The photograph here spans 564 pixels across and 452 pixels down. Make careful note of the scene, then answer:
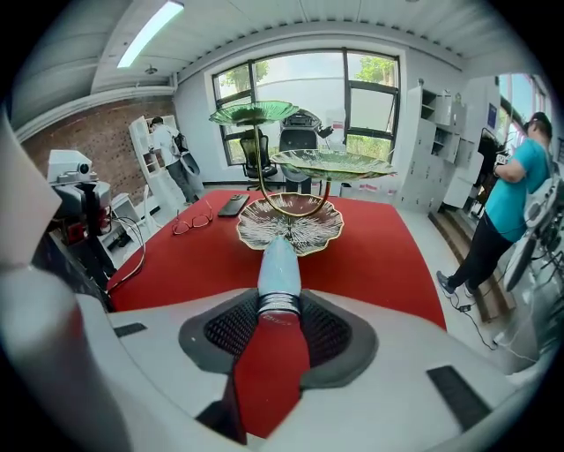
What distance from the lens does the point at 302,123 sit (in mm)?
1062

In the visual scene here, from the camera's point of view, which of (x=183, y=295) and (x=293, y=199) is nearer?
(x=183, y=295)

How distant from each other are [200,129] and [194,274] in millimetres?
3591

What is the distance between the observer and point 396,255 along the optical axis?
24.9 centimetres

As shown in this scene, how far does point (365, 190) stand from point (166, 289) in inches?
101.80

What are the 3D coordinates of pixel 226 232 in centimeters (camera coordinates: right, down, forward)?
(-15.7, 2.2, 36.2)

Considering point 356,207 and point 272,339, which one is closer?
point 272,339

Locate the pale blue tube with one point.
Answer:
[279, 265]

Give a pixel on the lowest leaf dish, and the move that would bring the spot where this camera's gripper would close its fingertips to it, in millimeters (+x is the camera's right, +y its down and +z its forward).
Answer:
(291, 226), offset (32, -49, 231)

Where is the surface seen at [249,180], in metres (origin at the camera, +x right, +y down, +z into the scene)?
(-0.719, -1.009, 2.921)

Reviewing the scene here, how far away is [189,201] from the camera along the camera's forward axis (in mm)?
2389

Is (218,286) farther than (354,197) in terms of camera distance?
No

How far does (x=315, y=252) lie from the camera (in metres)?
0.282

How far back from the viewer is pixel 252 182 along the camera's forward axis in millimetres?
2916

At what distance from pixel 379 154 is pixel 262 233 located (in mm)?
2927

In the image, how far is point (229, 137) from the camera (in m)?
2.682

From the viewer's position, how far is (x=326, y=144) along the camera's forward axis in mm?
1750

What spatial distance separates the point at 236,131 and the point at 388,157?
320.2 centimetres

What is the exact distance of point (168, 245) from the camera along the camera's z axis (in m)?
0.330
